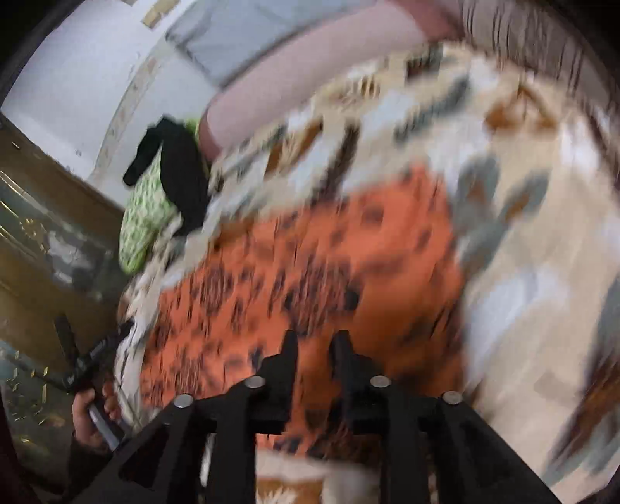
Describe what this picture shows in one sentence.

A blurry, tilted view shows a black gripper in front of an orange cloth with dark patterns, spread on a patterned cover, with a hand holding a black device at the left.

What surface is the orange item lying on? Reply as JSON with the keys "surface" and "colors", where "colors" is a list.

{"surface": "a patterned cloth cover, apparently on a bed or sofa", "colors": ["cream", "brown", "grey", "white"]}

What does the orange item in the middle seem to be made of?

It seems to be made of fabric.

Could you check which is nearer to the camera, the garment at [329, 271] or the spot at pixel [280, 360]?

The spot at pixel [280, 360] is in front.

How far off is the spot at pixel [131, 349] from whoever took this picture?

Its depth is about 0.507 meters.

